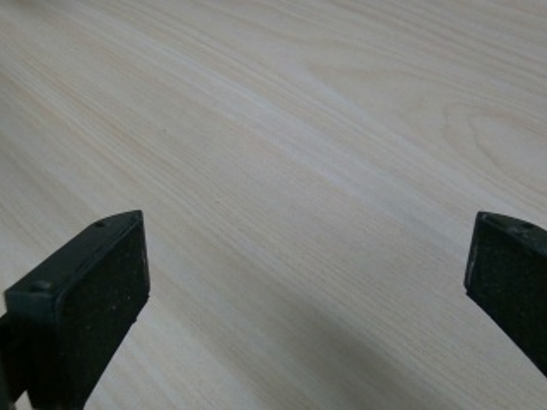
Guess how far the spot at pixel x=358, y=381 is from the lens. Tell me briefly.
Seen from the camera, the spot at pixel x=358, y=381 lies at a depth of 14.1 centimeters.

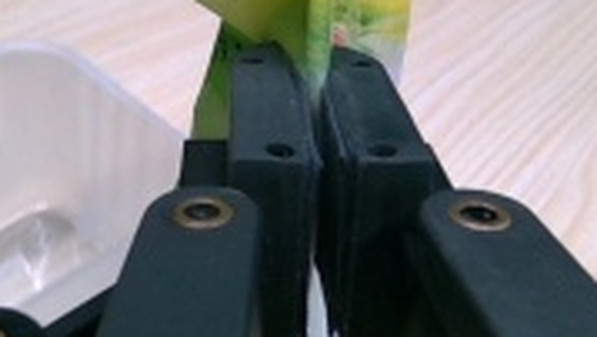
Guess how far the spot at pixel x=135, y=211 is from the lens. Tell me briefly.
Seen from the camera, the spot at pixel x=135, y=211 lies at a depth of 29.9 centimeters.

